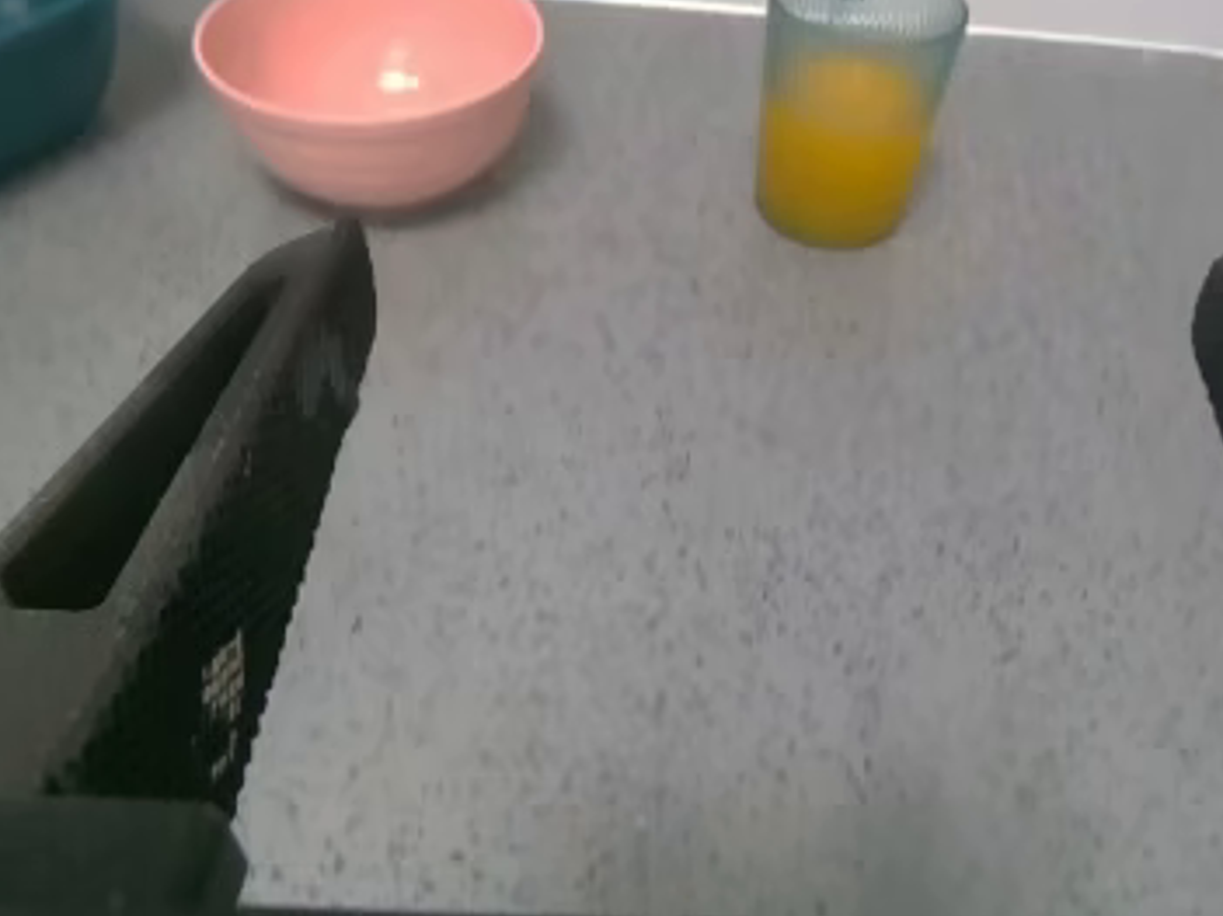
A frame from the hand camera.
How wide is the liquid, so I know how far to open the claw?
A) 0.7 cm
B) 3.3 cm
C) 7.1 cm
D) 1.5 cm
C)
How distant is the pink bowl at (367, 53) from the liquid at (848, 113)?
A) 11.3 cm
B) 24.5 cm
B)
